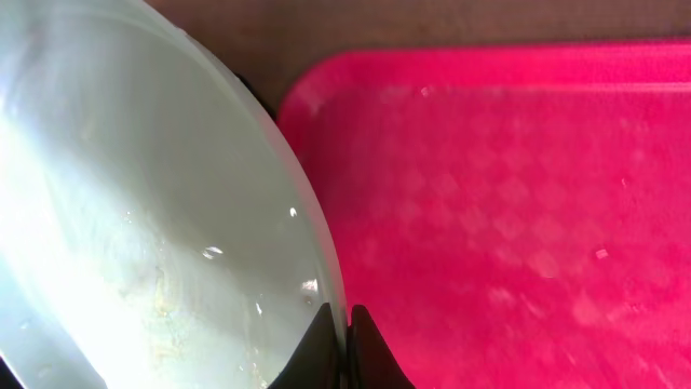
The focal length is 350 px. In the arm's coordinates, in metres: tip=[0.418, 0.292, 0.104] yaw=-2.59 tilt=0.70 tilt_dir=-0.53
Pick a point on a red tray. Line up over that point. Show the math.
Red tray: at (495, 158)
Going straight down, the gripper lands at: (415, 288)
Offset right in the image ≈ 0.046 m
Offset up in the image ≈ 0.070 m
Image right, in the arm's axes = (cos(yaw), sin(yaw)) = (cos(-2.59), sin(-2.59)) = (-0.852, -0.524)
Image up, in the arm's axes = (-sin(yaw), cos(yaw)) = (0.524, -0.852)
Move = offset right × image right + offset up × image up = 0.046 × (-0.852, -0.524) + 0.070 × (0.524, -0.852) = (-0.003, -0.084) m
Goal = tip + move = (0.418, 0.292) + (-0.003, -0.084) = (0.415, 0.208) m
Distance to move = √((-0.003)² + (-0.084)²) = 0.084 m
Lined up before moving (within 0.02 m)? 0.084 ≥ 0.02, so no
